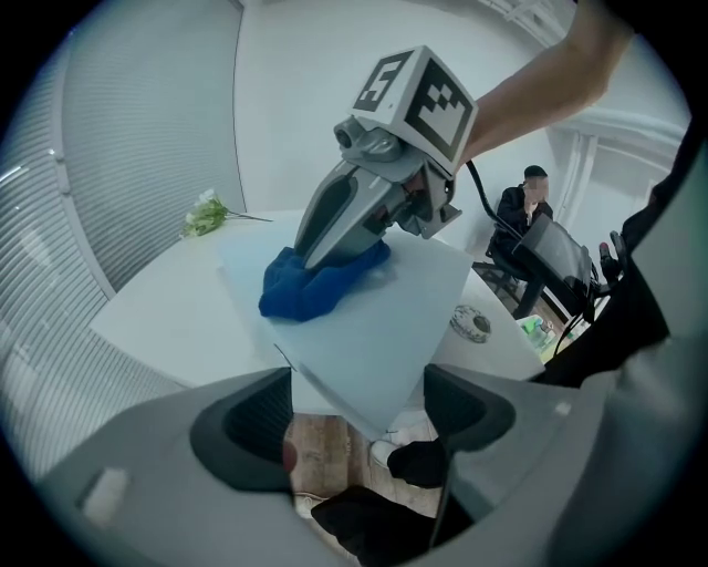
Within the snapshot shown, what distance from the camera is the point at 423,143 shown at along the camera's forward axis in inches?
3.12

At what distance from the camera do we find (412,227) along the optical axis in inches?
6.30

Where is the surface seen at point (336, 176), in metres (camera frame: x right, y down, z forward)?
(-0.017, -0.099, 0.139)

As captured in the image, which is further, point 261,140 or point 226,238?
point 261,140

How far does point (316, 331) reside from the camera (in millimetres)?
117

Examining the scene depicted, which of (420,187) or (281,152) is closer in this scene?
(420,187)

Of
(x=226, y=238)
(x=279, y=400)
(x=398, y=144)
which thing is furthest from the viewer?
(x=226, y=238)

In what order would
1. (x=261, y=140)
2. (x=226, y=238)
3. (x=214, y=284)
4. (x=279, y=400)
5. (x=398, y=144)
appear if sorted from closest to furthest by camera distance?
(x=279, y=400) → (x=398, y=144) → (x=214, y=284) → (x=226, y=238) → (x=261, y=140)

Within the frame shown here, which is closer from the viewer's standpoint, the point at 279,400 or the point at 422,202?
the point at 279,400

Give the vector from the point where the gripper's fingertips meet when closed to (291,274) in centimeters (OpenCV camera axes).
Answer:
(-5.8, -6.1, 1.7)

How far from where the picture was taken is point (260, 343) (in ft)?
0.52

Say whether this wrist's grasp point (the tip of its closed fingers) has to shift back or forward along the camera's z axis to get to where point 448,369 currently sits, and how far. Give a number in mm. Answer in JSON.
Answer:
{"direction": "back", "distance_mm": 35}

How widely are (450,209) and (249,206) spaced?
4.719ft

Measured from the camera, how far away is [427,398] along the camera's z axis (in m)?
0.08

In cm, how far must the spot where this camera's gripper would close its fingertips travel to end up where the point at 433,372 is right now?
4.8

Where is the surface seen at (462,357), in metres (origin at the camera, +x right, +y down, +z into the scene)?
(0.123, 0.084, 0.161)

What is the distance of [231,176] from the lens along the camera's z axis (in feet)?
2.79

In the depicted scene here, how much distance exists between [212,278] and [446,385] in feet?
1.12

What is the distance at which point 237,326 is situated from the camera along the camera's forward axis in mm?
171

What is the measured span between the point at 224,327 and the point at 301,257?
133 millimetres

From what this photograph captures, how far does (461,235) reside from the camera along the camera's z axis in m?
1.62

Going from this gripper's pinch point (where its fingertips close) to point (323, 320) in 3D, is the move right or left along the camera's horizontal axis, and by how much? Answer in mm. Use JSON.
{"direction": "left", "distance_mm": 32}

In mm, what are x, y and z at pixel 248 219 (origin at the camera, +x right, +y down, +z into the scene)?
(-358, -215, 487)

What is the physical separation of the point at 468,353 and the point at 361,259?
0.538ft

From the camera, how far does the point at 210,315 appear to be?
0.18 metres

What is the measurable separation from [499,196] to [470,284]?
1945mm

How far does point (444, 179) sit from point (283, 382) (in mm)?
160
